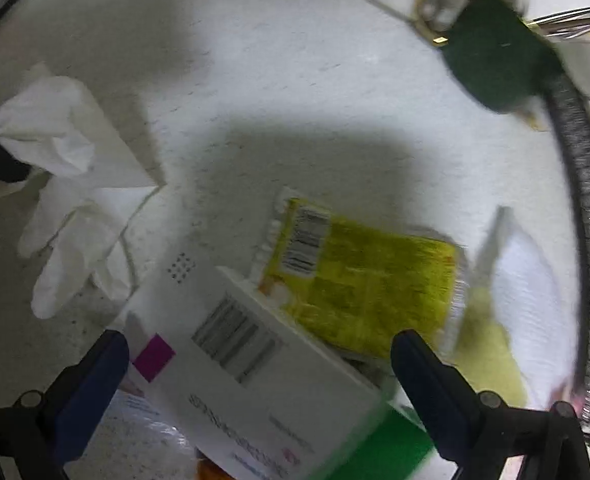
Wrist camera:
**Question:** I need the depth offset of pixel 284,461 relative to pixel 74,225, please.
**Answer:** -2.8 cm.

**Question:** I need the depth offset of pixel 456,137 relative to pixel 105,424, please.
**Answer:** 7.4 cm.

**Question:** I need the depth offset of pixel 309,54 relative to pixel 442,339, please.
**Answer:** 2.8 cm.

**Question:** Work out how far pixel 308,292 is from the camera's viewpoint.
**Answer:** 13.7 cm.

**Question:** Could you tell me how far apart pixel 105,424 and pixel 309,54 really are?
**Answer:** 23.2 cm.

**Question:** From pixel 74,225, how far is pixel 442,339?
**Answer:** 19.1 cm.

